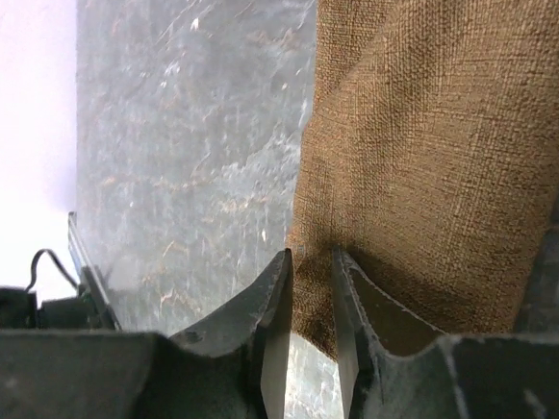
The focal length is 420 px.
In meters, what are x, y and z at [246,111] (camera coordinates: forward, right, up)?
(0.226, -0.017, 0.052)

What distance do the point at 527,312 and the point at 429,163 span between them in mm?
48

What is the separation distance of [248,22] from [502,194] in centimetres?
16.9

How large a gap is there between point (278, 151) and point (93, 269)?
1.744ft

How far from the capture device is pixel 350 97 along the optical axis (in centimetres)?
14.1

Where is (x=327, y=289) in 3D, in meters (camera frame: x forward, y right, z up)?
(0.155, 0.018, -0.030)

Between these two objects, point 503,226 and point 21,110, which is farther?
point 21,110

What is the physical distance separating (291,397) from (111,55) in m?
0.44

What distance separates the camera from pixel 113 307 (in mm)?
539

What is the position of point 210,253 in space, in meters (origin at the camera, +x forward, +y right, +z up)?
(0.275, -0.044, -0.028)

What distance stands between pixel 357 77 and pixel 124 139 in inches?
14.53

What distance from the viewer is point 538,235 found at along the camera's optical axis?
99mm

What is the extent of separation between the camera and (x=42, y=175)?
31.07 inches

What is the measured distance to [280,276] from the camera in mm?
115

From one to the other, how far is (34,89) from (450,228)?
80.2 cm

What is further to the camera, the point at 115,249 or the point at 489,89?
the point at 115,249

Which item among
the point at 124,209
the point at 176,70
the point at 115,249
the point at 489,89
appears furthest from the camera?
the point at 115,249

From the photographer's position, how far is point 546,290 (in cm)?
9.8

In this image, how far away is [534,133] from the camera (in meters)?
0.09

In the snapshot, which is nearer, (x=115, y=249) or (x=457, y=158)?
(x=457, y=158)

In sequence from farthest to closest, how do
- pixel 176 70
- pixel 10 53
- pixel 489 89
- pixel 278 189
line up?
pixel 10 53, pixel 176 70, pixel 278 189, pixel 489 89

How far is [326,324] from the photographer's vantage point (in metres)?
0.16

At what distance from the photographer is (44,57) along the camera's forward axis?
0.73m
